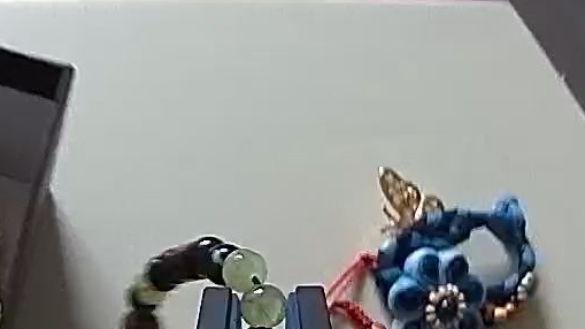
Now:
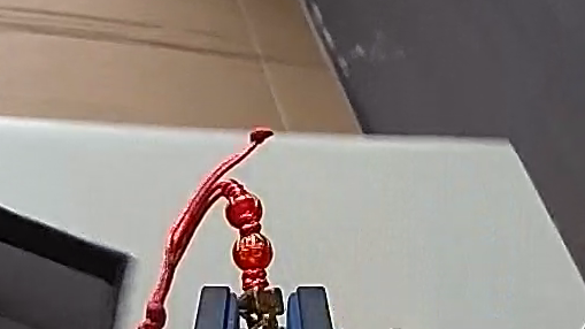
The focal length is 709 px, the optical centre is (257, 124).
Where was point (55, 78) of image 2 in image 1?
hidden
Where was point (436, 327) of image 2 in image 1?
[431, 169]
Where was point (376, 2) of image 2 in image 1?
out of view
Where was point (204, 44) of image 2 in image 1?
out of view
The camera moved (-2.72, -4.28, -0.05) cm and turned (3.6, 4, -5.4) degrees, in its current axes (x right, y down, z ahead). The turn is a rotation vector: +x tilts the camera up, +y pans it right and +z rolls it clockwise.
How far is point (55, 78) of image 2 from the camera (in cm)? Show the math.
In image 1: hidden, so can't triangulate
Depth ≈ 87.5 cm
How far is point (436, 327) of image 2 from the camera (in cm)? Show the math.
In image 1: (431, 169)
Lens distortion: too large to triangulate
Depth ≈ 28.7 cm
